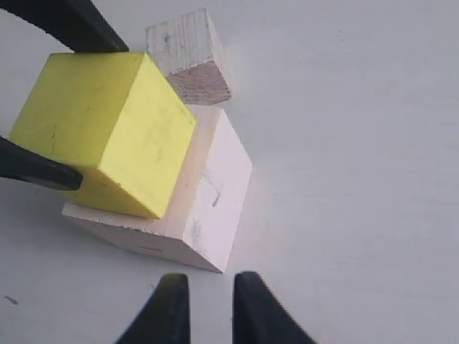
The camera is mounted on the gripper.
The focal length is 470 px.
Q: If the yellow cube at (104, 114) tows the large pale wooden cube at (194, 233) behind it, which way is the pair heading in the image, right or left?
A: left
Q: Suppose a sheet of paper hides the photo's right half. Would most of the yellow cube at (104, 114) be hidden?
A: no
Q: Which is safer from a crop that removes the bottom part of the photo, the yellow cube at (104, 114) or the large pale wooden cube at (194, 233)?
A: the yellow cube
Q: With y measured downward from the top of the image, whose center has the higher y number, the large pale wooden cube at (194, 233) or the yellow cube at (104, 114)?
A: the large pale wooden cube
